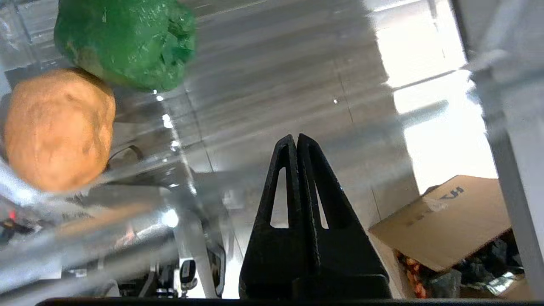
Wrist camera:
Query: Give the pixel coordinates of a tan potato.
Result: x=58, y=128
